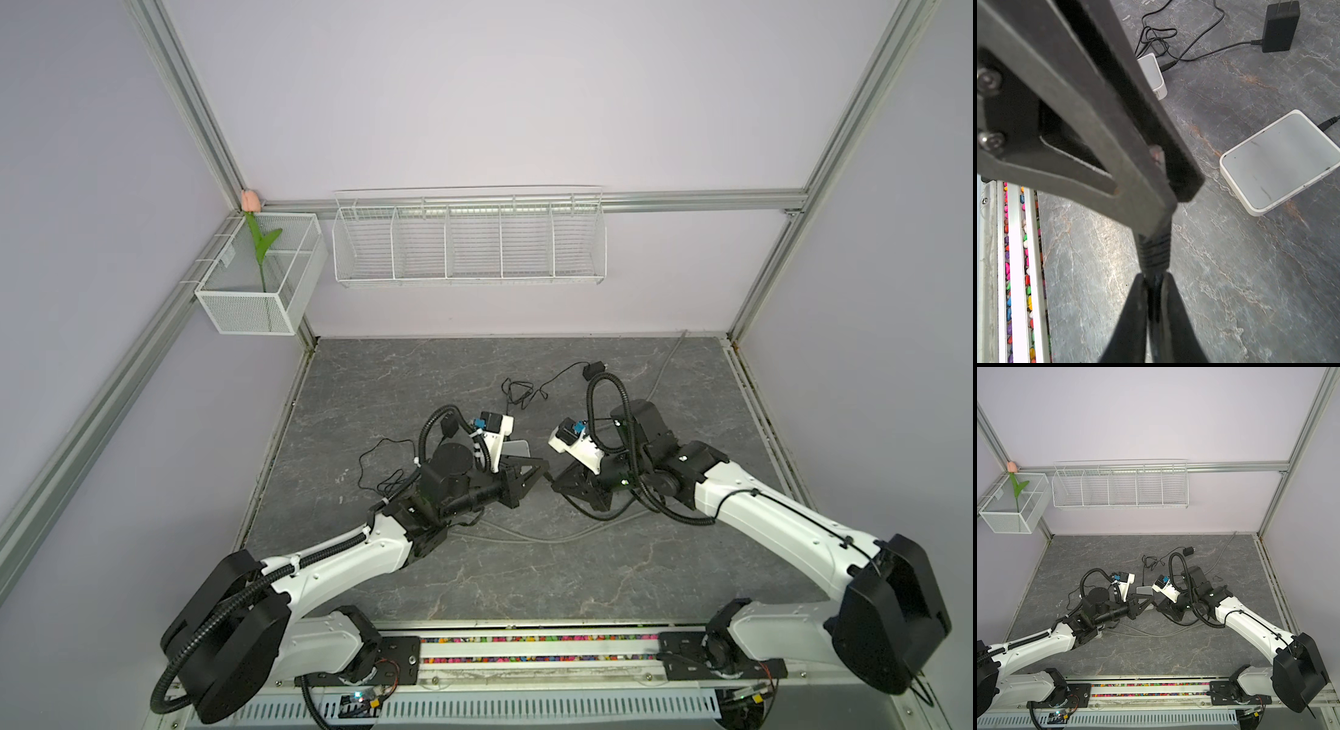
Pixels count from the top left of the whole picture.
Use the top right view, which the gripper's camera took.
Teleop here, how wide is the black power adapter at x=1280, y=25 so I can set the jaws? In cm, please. Around 3.8 centimeters, I'd say.
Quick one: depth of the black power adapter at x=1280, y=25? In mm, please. Roughly 277 millimeters from the viewpoint.
